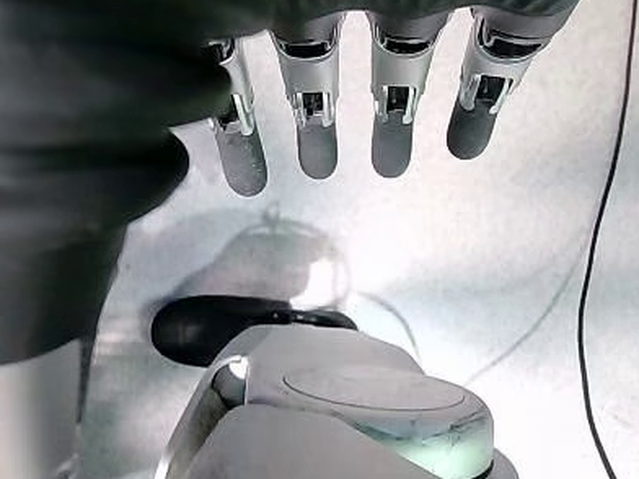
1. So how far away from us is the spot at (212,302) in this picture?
Roughly 48.8 cm
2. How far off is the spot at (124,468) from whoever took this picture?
Roughly 50.8 cm
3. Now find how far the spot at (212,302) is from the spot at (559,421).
Roughly 38.5 cm
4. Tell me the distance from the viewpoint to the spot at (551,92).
Roughly 55.2 cm
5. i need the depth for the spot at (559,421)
Roughly 52.7 cm
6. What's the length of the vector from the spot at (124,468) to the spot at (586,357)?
Roughly 49.3 cm
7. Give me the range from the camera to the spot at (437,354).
Roughly 52.9 cm
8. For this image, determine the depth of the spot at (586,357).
Roughly 53.4 cm
